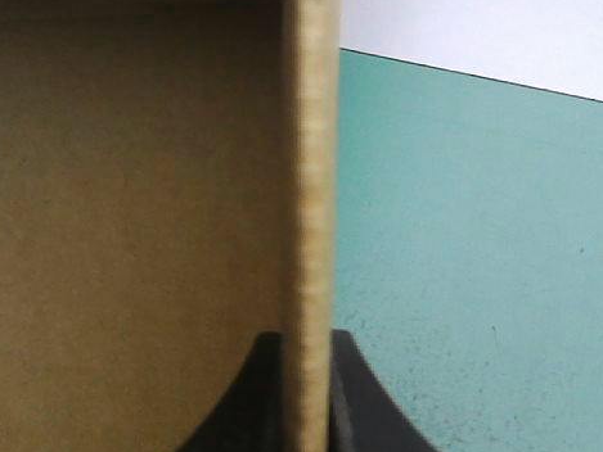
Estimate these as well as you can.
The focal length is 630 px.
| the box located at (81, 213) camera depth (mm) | 177 |
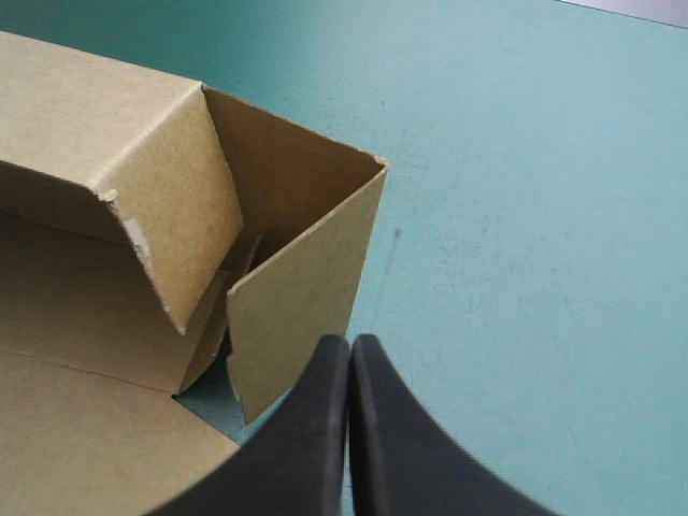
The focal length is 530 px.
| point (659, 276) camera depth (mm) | 449 |
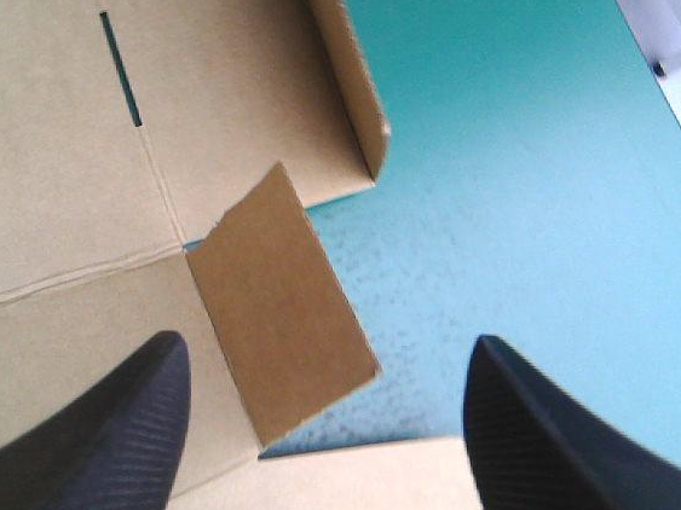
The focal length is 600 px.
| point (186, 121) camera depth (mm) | 282 |
